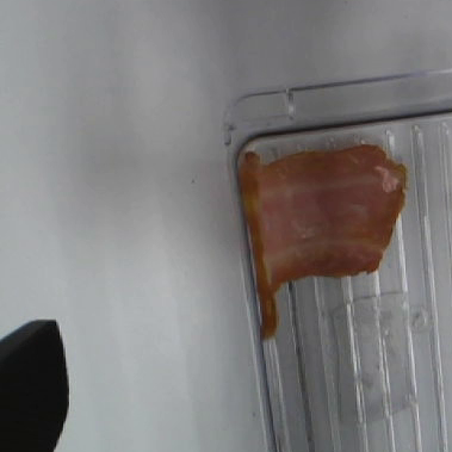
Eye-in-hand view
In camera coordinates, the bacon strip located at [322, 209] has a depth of 0.225 meters.
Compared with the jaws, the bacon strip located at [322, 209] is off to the right.
